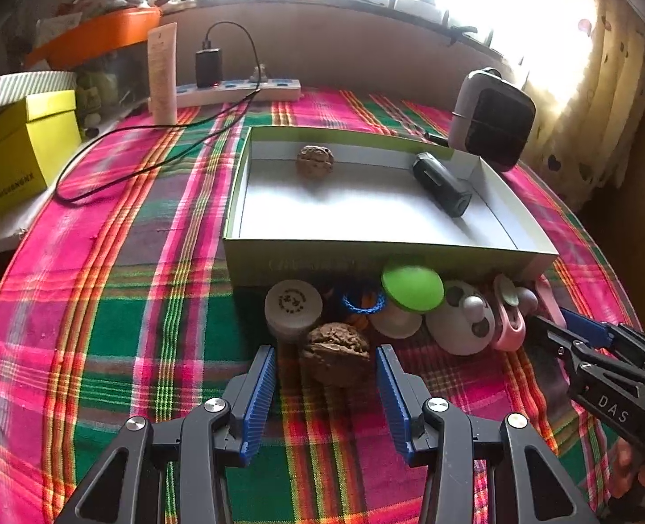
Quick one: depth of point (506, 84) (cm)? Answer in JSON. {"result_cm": 24.0}
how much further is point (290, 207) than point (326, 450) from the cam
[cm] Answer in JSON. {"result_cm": 9.9}
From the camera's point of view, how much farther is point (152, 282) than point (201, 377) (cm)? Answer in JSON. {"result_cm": 3.0}
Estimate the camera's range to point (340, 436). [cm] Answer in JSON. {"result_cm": 10.3}
